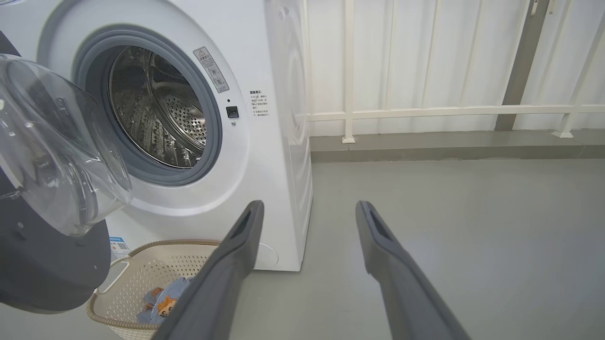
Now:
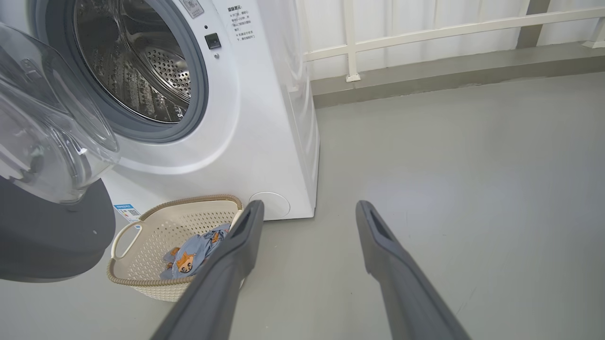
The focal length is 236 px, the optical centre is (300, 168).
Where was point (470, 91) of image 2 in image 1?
[452, 165]
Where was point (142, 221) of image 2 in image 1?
[130, 257]
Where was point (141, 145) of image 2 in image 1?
[147, 185]
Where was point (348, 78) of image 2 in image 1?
[343, 140]
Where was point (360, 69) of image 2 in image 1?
[355, 133]
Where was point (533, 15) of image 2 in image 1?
[508, 106]
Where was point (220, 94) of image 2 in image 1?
[231, 152]
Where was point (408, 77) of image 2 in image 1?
[397, 145]
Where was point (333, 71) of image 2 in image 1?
[331, 130]
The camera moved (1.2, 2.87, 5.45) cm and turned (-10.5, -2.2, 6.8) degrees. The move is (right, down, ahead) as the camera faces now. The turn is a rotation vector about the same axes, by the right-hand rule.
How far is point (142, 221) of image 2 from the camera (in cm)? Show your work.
Match in image 1: (130, 257)
Lens distortion: small
Corrected for the turn = (130, 257) rotated by (10.5, 2.2, -6.8) degrees = (160, 226)
Disparity in x = 160 - 142 = 18 px
Pixels from centre = 160 - 300 = -140 px
Depth = (focal length · move right - pixels from centre · move ahead) / disparity = (236 · 1.2 - (-140) · 5.45) / 18 = (283.2 - (-763)) / 18 = 1046.2 / 18 = 58.1 cm
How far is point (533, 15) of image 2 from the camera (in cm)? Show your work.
Match in image 1: (508, 106)
Lens distortion: too large to triangulate
Estimated depth ≈ 92.9 cm
